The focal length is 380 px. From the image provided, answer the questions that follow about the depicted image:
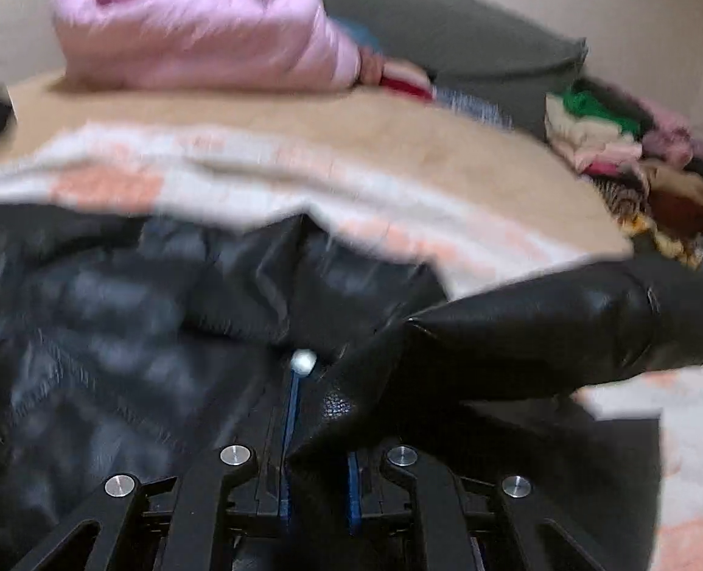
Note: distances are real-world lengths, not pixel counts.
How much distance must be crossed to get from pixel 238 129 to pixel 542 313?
0.627m

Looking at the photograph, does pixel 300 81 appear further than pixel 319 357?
Yes

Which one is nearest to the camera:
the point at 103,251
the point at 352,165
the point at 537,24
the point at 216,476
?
the point at 216,476

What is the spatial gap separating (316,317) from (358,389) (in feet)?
0.511

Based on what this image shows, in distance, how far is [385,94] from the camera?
4.328 ft

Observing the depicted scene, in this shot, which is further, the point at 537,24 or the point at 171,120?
the point at 537,24

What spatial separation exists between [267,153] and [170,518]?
1.567 ft

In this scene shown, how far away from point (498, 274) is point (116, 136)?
0.570 meters

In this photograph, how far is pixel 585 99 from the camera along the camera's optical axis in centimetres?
118.5

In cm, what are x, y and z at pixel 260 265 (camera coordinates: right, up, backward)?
(-6.4, 1.4, -25.8)

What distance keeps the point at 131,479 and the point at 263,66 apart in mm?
930

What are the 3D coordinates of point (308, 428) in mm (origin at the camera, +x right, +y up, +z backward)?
(-10, -35, -86)

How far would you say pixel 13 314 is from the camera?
16.8cm

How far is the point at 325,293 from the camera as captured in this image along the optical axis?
0.267 m

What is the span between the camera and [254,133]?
0.592 metres

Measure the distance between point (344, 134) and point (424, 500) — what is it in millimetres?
727

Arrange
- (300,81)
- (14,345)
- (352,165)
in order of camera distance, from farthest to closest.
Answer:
(300,81) > (352,165) > (14,345)

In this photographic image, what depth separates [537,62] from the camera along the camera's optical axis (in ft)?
4.688

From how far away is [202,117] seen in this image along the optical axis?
2.056 feet

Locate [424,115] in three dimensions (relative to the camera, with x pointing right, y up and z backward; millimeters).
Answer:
(250, 558, -1130)

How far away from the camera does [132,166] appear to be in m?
0.364

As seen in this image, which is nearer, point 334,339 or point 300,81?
point 334,339

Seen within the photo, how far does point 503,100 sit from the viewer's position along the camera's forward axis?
155.2 cm
